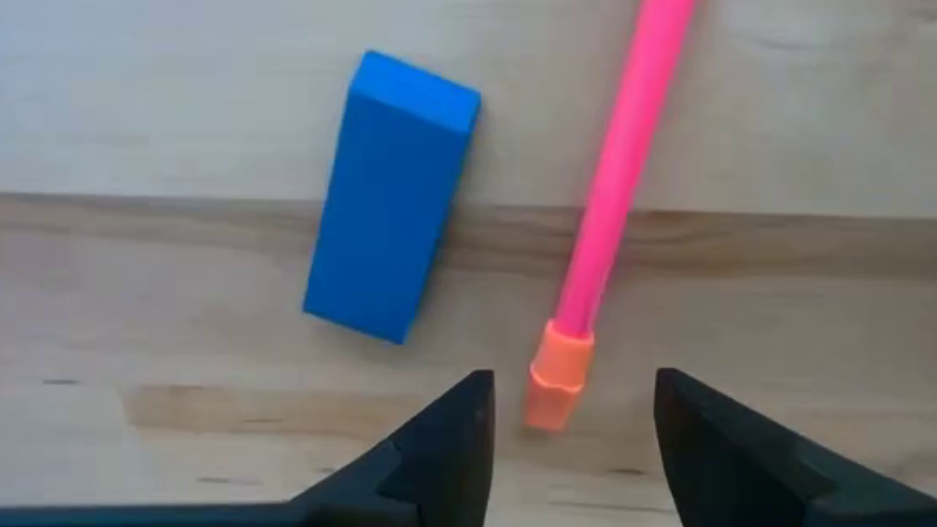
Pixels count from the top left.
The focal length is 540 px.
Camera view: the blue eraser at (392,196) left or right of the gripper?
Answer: Left
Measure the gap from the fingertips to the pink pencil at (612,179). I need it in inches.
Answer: 1.7 in
